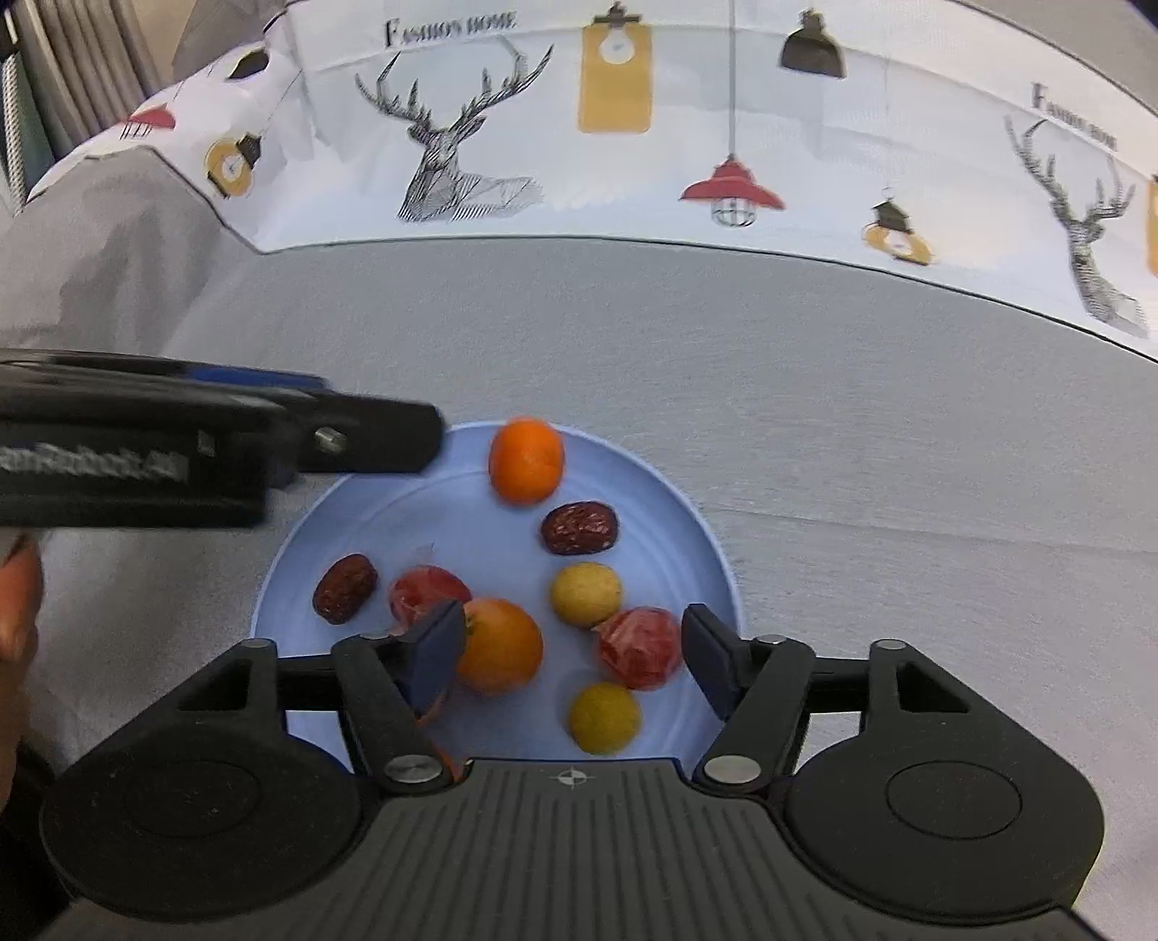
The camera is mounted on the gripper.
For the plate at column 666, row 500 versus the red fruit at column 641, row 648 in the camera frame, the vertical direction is up.
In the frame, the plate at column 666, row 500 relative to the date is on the right.
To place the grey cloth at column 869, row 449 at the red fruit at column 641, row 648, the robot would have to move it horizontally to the left in the image.
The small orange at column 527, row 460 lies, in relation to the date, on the right side of it in the image.
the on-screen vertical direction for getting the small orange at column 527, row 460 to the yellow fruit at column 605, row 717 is down
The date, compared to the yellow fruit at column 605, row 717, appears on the left side in the image.
